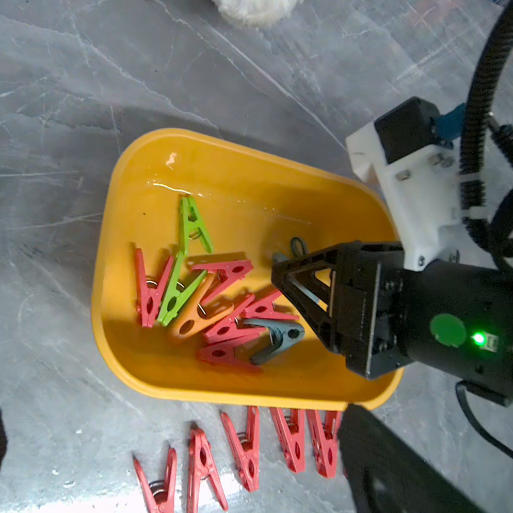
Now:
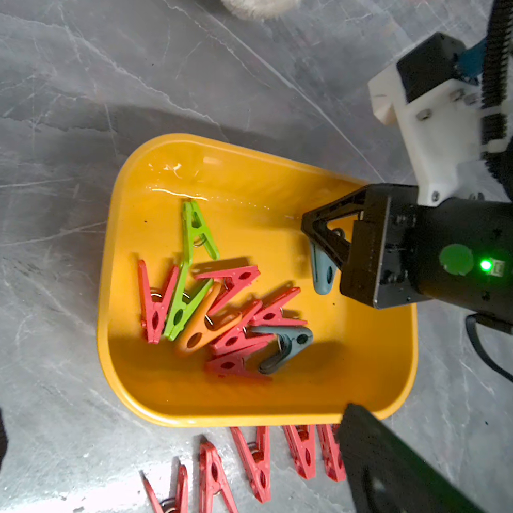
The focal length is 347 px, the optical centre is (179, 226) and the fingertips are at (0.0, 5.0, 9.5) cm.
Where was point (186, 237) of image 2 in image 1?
[182, 230]
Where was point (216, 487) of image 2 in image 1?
[204, 473]
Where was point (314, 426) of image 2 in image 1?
[302, 415]
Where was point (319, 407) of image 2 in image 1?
[305, 394]
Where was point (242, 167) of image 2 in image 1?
[237, 164]
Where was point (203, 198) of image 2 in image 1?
[200, 194]
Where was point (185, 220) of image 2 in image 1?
[182, 214]
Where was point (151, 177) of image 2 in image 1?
[149, 172]
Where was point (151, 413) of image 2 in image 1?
[139, 382]
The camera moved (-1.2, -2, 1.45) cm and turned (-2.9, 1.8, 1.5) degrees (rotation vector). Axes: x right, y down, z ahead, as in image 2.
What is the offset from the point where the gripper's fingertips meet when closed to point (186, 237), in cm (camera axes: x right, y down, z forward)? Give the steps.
Same point in image 1: (182, 230)
Lens distortion: small
With the camera's turn undone = (182, 230) rotated by (2.9, -1.8, -1.5) degrees = (171, 212)
Disparity in y = 212 - 237 = -25 px
Pixels from centre = 212 - 226 = -14 px
Depth = (focal length × move down - pixels from centre × move ahead) / disparity = (347 × (-2) - (-14) × 1.45) / (-25) = (-694 - (-20.3)) / (-25) = -673.7 / (-25) = 26.9 cm
Right of the camera = (x - centre x) × depth / focal length = (186 - 179) × 26.9 / 347 = 0.5 cm
Down from the camera = (y - centre y) × depth / focal length = (237 - 226) × 26.9 / 347 = 0.9 cm
From the fingertips = (right, down, depth) - fingertips = (0.5, 0.9, 26.9) - (0.0, 5.0, 9.5) = (0.5, -4.1, 17.4) cm
Between the fingers? no
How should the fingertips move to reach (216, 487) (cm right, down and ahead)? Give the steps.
Same point in image 1: (204, 473)
Lens distortion: small
With the camera's turn undone = (204, 473) rotated by (2.9, -1.8, -1.5) degrees = (198, 446)
Disparity in y = 446 - 487 = -41 px
Pixels from centre = 446 - 226 = 220 px
Depth = (focal length × move down - pixels from centre × move ahead) / disparity = (347 × (-2) - 220 × 1.45) / (-41) = (-694 - 319) / (-41) = -1013 / (-41) = 24.7 cm
Right of the camera ≈ 2.7 cm
Down from the camera ≈ 17.5 cm
From the fingertips = (right, down, depth) - fingertips = (2.7, 17.5, 24.7) - (0.0, 5.0, 9.5) = (2.7, 12.5, 15.2) cm
Between the fingers? no
